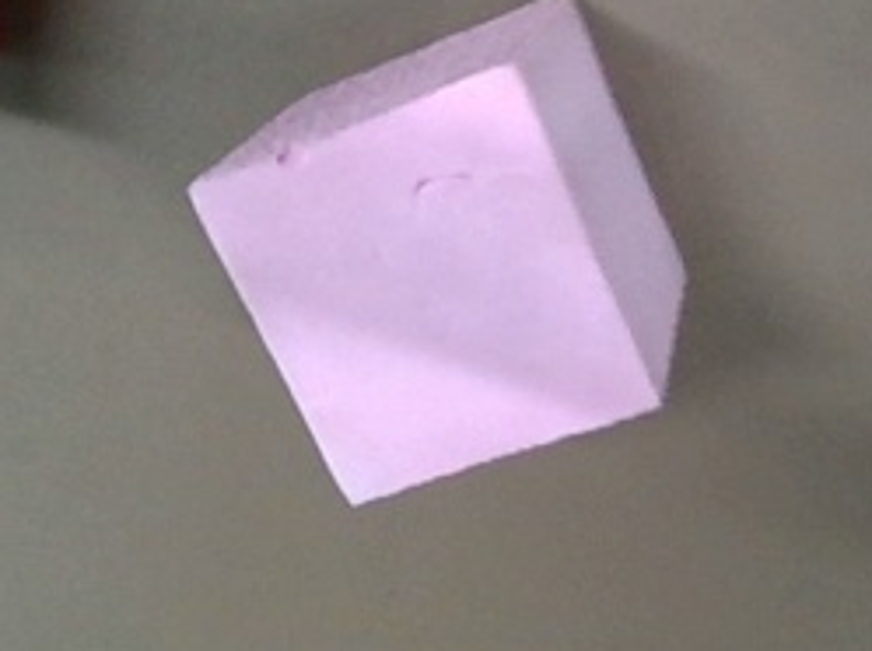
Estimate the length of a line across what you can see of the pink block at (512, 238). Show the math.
Physical span ≈ 7.7 cm
Edge pixels: (263, 341), (648, 183)
Span in pixels = √((648 − 263)² + (341 − 183)²) = 416 px
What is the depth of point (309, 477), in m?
0.309
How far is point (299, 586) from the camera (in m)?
0.320
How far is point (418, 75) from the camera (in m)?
0.235
